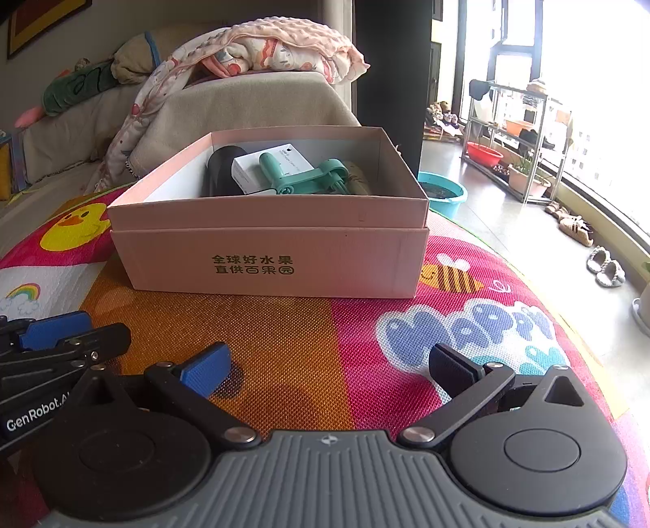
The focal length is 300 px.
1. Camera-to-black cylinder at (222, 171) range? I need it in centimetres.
about 27.6 cm
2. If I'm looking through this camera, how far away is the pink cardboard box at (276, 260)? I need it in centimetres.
about 16.9 cm
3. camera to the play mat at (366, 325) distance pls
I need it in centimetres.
about 17.0 cm
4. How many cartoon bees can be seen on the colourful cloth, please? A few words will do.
Just one bee
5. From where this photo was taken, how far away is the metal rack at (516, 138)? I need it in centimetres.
about 162.0 cm
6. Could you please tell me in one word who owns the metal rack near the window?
Unknown
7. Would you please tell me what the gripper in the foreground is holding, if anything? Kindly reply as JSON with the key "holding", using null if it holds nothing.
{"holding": null}
